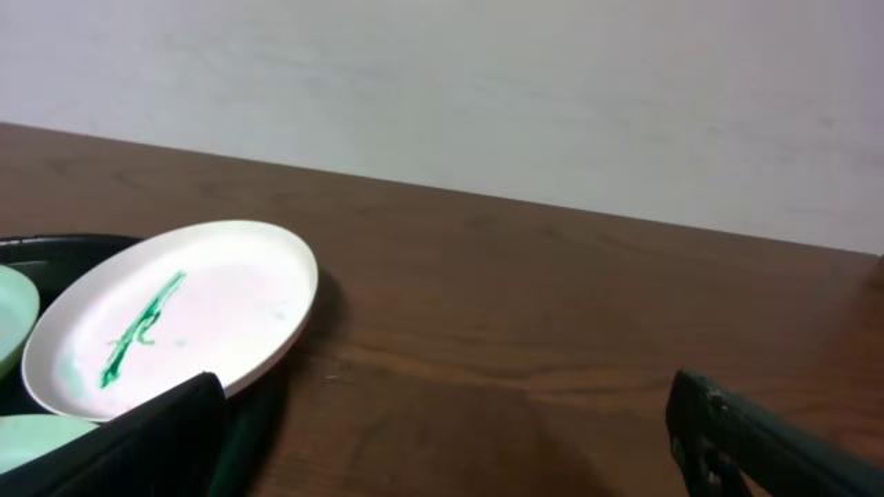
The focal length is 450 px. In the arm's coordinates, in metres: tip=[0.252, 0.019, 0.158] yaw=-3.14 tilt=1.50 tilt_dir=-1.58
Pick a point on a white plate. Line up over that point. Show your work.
White plate: pixel (174, 318)
Spot straight below the gripper: below the image
Offset right in the image ≈ -0.176 m
Offset up in the image ≈ 0.184 m
Image right, in the arm's axes = (cos(yaw), sin(yaw)) = (cos(-3.14), sin(-3.14)) = (-1.000, -0.002)
Image up, in the arm's axes = (-sin(yaw), cos(yaw)) = (0.002, -1.000)
Move = offset right · image right + offset up · image up = -0.176 · (-1.000, -0.002) + 0.184 · (0.002, -1.000) = (0.176, -0.184) m
Target = tip + move = (0.252, 0.019) + (0.176, -0.184) = (0.428, -0.165) m
Distance to move = √(0.176² + (-0.184)²) = 0.255 m
Already lined up (within 0.02 m)? 0.255 ≥ 0.02, so no
